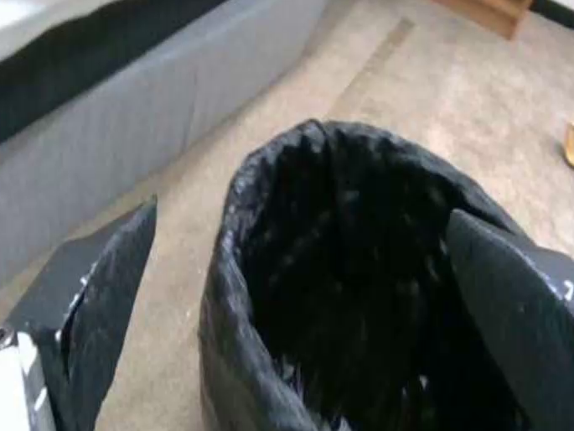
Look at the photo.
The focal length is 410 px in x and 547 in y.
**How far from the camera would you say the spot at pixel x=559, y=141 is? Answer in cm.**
roughly 105.5 cm

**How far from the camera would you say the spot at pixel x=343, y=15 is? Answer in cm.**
roughly 120.5 cm

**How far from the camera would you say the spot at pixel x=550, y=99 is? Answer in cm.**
roughly 118.3 cm

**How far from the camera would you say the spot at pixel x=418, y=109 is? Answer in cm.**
roughly 99.6 cm

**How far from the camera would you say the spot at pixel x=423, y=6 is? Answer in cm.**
roughly 138.0 cm

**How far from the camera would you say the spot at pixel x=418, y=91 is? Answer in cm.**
roughly 104.4 cm

